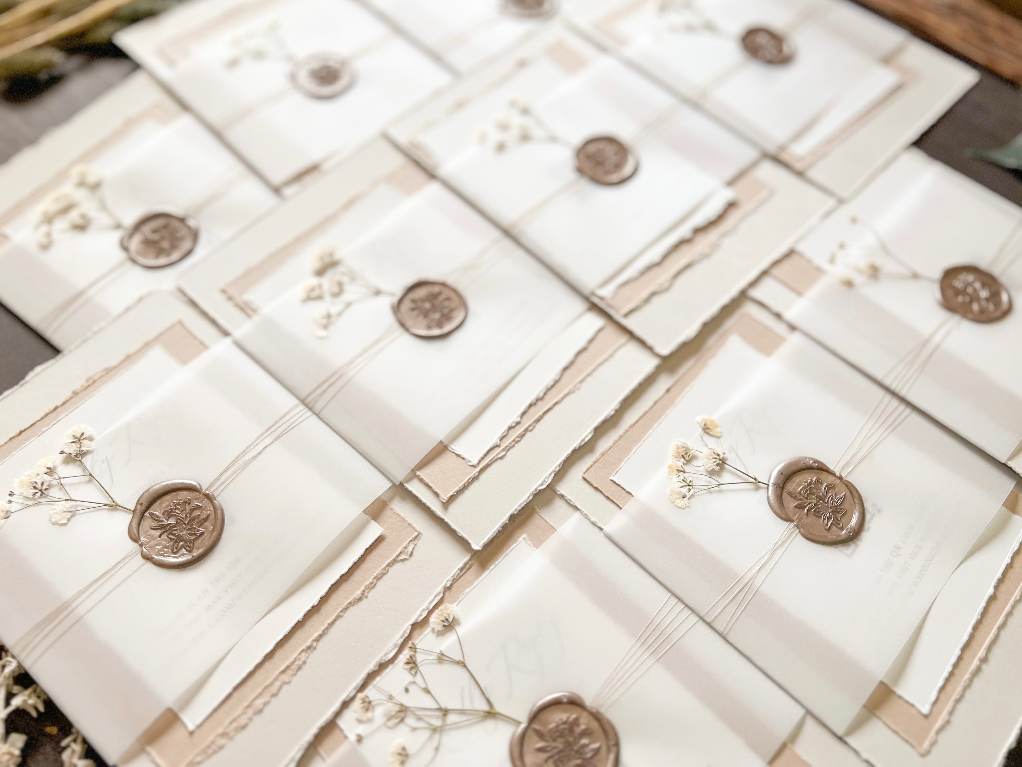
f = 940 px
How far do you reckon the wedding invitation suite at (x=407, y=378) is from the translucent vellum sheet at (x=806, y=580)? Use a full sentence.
Going straight from the wedding invitation suite at (x=407, y=378) to the translucent vellum sheet at (x=806, y=580) covers 13.8 centimetres.
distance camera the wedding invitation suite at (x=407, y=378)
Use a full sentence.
The depth of the wedding invitation suite at (x=407, y=378) is 30.5 centimetres.
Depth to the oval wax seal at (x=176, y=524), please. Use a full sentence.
Looking through the camera, the oval wax seal at (x=176, y=524) is about 28.0 centimetres away.
